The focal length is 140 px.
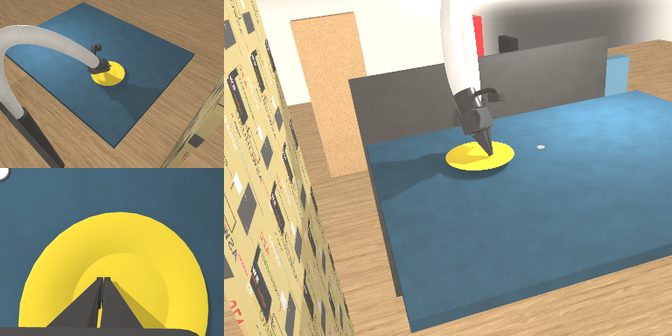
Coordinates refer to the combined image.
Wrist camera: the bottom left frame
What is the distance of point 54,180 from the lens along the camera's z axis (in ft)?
0.510

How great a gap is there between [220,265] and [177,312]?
0.318 feet

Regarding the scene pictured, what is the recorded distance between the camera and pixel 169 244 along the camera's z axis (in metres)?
0.166

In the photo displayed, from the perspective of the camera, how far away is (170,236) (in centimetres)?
16.5

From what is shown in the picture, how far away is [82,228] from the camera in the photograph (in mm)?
140

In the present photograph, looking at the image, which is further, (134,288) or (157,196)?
(157,196)

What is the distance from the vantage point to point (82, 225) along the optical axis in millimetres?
140

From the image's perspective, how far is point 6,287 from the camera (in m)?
0.134

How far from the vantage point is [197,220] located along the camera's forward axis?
19.8 cm

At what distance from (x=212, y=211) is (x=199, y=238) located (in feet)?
0.159

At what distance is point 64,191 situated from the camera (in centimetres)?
15.7

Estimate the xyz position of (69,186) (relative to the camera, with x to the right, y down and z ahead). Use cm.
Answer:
(-4.7, -7.3, 15.9)

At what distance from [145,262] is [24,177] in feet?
0.518

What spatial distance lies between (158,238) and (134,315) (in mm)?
102

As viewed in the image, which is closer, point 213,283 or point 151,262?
point 151,262

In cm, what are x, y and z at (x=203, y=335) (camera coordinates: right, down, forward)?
(10.1, 9.2, 16.1)

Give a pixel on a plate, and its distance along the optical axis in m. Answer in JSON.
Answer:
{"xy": [131, 265], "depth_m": 0.163}

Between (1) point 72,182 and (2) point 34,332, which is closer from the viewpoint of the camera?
(2) point 34,332
